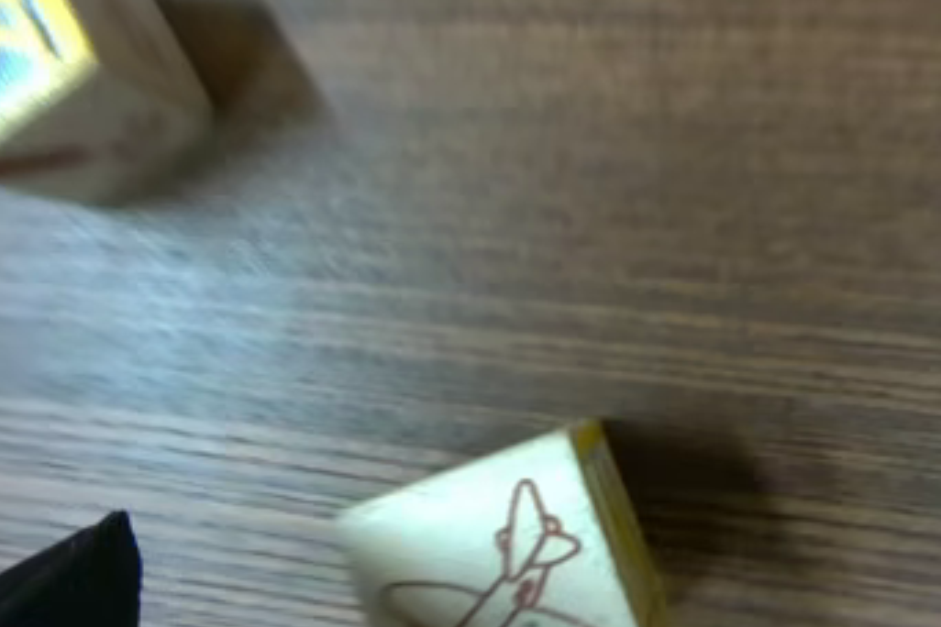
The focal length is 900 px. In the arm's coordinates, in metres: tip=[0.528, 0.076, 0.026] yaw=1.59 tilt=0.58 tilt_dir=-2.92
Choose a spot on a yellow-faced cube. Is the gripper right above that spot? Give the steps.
Yellow-faced cube: at (37, 83)
Where the gripper would land: (573, 564)
Gap right in the image ≈ -0.074 m
Gap up in the image ≈ 0.059 m
Image right, in the arm's axes = (cos(yaw), sin(yaw)) = (cos(1.59), sin(1.59)) = (-0.019, 1.000)
Image up, in the arm's axes = (-sin(yaw), cos(yaw)) = (-1.000, -0.019)
Move = gap right × image right + gap up × image up = -0.074 × (-0.019, 1.000) + 0.059 × (-1.000, -0.019) = (-0.058, -0.075) m
New position = tip + move = (0.528, 0.076) + (-0.058, -0.075) = (0.470, 0.001) m
Distance to move = √((-0.058)² + (-0.075)²) = 0.095 m
Lined up (within 0.02 m)? 0.095 ≥ 0.02, so no
